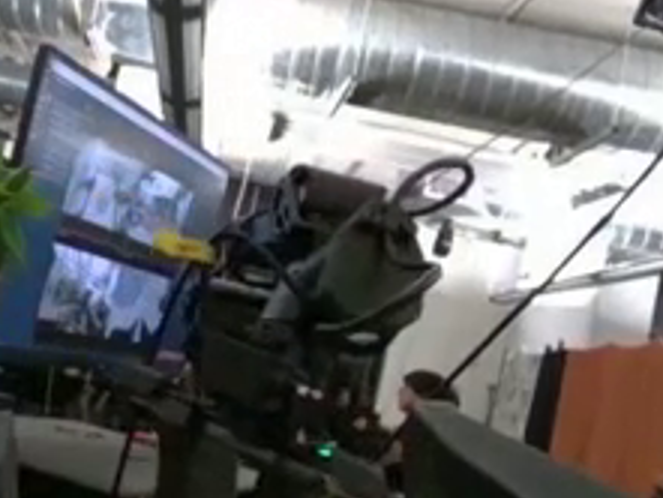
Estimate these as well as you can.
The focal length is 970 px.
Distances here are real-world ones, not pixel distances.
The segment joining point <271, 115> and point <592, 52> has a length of 1.51 m.
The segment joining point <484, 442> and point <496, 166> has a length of 5.49 m.
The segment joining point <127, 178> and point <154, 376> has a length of 0.90 m.
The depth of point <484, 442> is 0.10 m.
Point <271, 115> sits 5.05 m from the camera.
